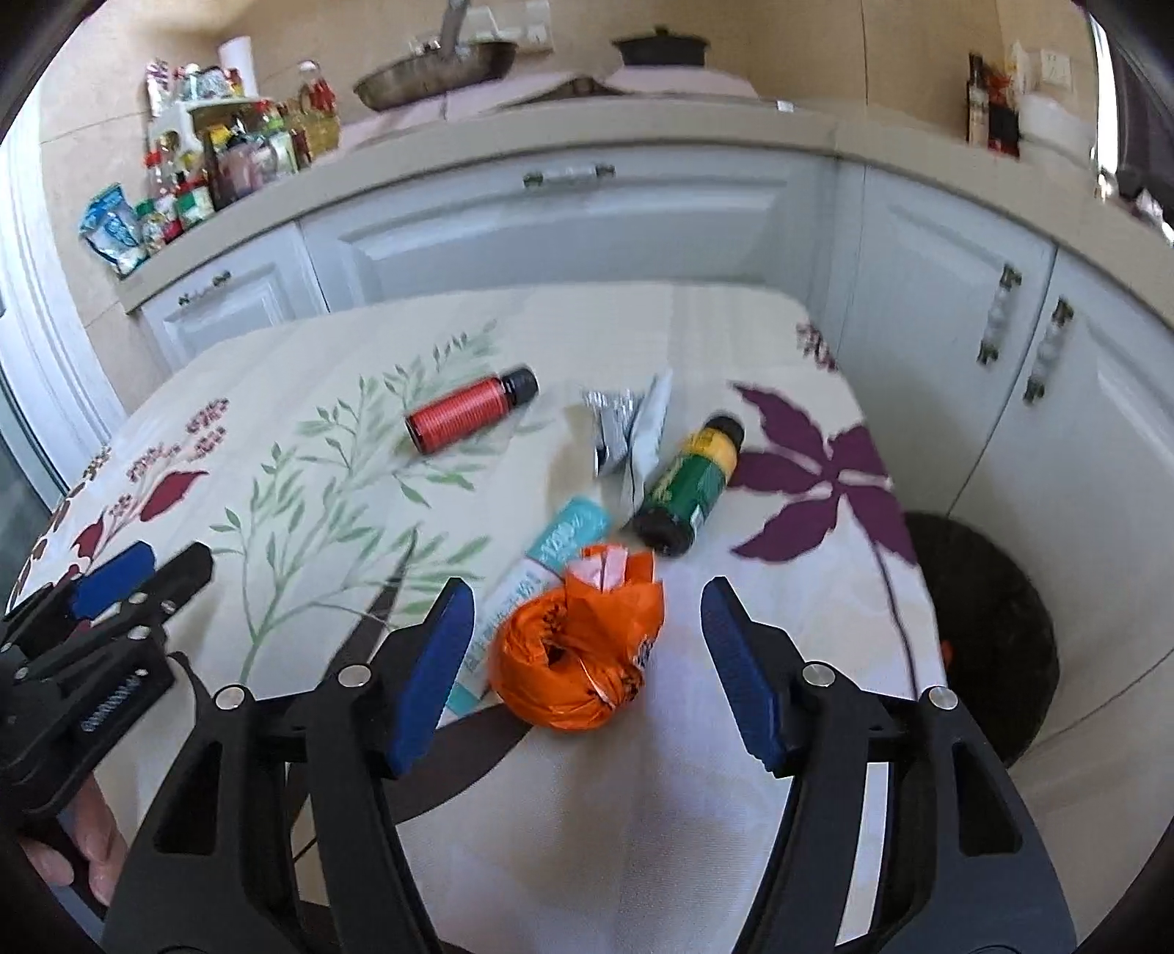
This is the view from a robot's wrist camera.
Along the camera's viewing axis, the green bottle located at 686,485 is 160 mm out.
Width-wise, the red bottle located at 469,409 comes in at 24 mm.
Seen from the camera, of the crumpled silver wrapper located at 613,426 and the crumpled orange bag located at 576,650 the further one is the crumpled silver wrapper.
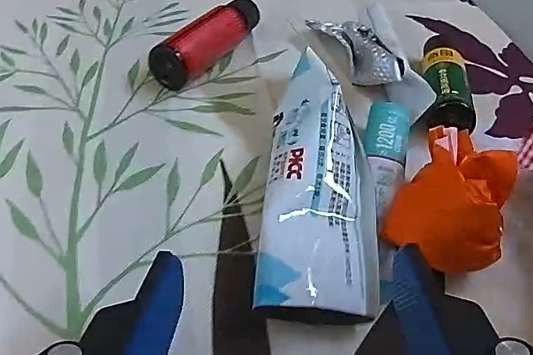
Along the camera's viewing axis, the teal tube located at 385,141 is 193 mm out.
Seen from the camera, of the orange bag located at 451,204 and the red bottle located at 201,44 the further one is the red bottle.
